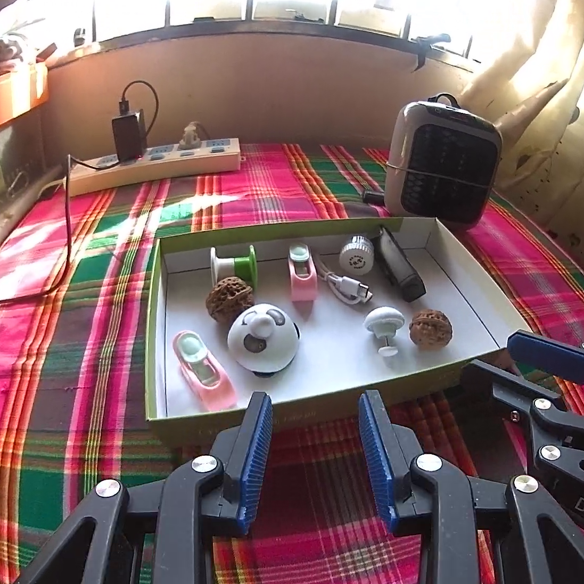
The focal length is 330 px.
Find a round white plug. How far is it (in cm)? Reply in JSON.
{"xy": [357, 256], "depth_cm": 24.5}
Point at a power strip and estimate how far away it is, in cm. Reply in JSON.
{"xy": [154, 163], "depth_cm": 34.9}
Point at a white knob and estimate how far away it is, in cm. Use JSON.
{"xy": [384, 325], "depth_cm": 20.6}
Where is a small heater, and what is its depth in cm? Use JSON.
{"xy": [444, 169], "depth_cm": 28.2}
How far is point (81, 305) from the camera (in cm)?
21.1
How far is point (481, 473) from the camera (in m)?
0.159
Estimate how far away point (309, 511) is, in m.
0.141
